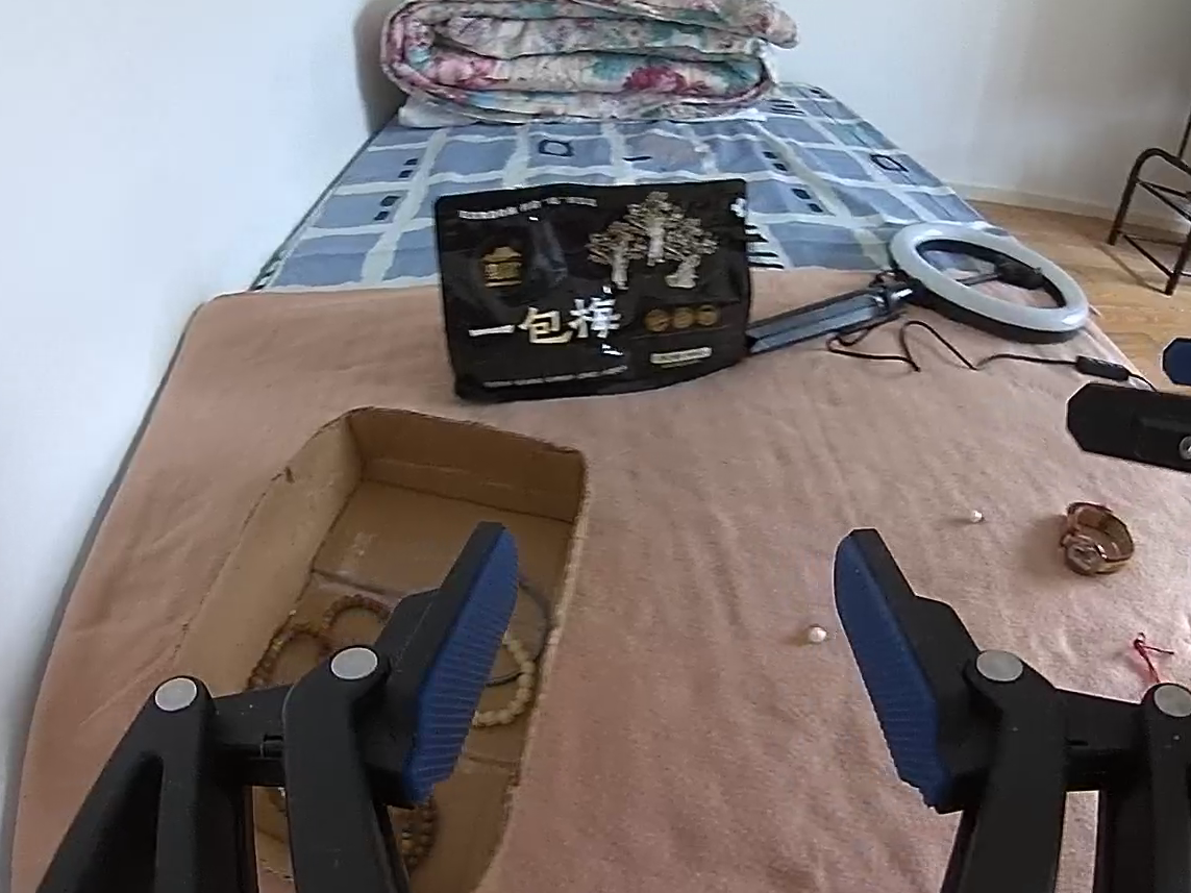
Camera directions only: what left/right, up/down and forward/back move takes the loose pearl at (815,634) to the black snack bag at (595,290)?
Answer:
left 13.7 cm, up 20.9 cm, forward 13.8 cm
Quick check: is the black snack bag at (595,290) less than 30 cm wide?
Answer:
yep
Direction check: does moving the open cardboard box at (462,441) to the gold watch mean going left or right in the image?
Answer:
right
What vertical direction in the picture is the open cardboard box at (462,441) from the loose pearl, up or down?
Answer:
up
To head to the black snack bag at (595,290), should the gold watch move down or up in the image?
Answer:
up
